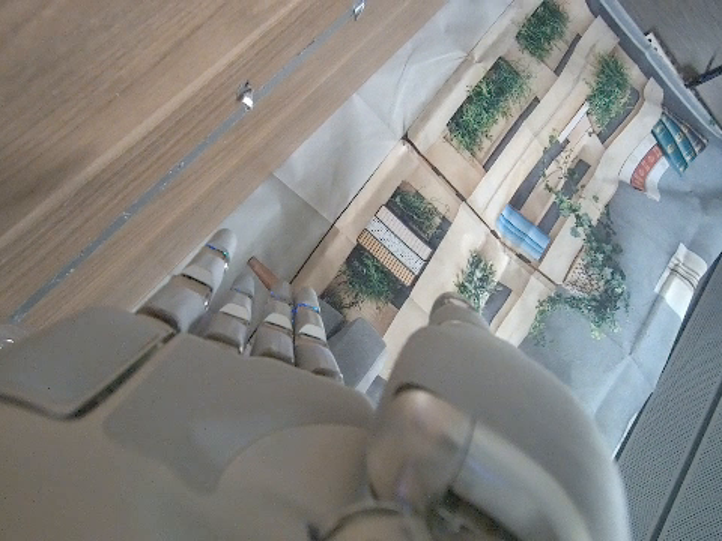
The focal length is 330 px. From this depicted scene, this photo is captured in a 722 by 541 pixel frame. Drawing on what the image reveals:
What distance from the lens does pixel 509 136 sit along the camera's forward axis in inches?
30.27

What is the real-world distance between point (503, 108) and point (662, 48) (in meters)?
1.574

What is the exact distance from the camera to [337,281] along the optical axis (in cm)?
56.7

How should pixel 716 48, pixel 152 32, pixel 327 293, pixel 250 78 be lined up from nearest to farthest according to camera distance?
pixel 152 32 < pixel 250 78 < pixel 327 293 < pixel 716 48

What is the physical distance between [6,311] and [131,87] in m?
0.189

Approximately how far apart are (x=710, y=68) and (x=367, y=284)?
208.0 cm

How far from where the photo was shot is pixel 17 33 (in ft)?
0.373

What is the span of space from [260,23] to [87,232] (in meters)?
0.197

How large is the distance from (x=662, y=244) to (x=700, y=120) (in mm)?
395

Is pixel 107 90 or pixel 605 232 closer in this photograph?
pixel 107 90

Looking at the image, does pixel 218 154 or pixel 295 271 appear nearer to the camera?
pixel 218 154

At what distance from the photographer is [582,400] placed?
2.356 ft

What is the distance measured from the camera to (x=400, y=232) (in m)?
0.630

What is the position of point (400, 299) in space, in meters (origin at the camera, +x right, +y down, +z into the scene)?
(0.067, 0.049, 0.600)

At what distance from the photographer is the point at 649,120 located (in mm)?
904

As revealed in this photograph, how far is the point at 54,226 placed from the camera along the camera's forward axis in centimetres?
20.2

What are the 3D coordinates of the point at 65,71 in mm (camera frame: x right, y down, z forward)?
(-134, -84, 139)

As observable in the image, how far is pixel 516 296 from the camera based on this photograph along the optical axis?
28.41 inches

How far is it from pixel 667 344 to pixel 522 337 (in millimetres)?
327

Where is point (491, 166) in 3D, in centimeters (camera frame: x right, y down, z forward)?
(27.0, -20.3, 74.8)

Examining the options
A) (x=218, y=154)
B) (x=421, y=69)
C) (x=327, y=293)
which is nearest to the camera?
(x=218, y=154)

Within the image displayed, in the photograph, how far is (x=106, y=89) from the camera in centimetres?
16.4

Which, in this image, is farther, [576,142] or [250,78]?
[576,142]
